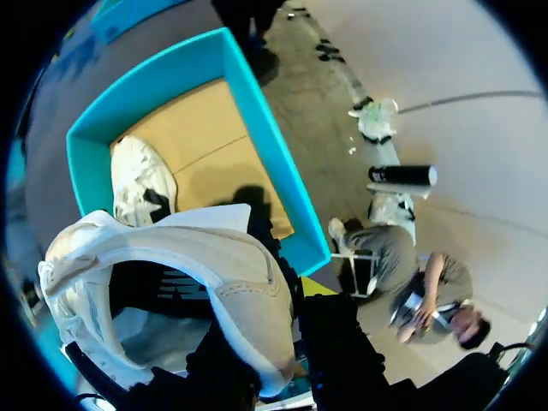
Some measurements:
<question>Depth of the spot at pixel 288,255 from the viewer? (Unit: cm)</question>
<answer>28.8 cm</answer>
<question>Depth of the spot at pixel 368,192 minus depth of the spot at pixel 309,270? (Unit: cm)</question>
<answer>111.9 cm</answer>
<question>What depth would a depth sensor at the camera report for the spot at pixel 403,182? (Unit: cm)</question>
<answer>102.3 cm</answer>
